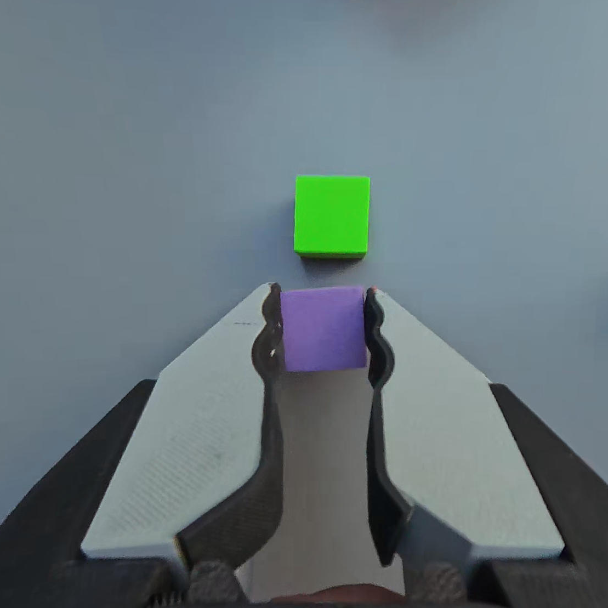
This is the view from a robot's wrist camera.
Measured in 3D, the distance from the spot at [35, 175] to the spot at [297, 392] is 13.8 cm.
Relative to the camera, the spot at [273, 217] sits at a depth of 17.8 cm.
Measured from the camera, the spot at [297, 392] is 17.8 cm away.
From where the picture was taken, the spot at [570, 435] is about 16.5 cm away.
In camera coordinates, the spot at [35, 175] has a depth of 18.9 cm.
The depth of the spot at [484, 32] is 16.8 cm.
In this image, the depth of the spot at [56, 479] is roughly 7.2 cm.
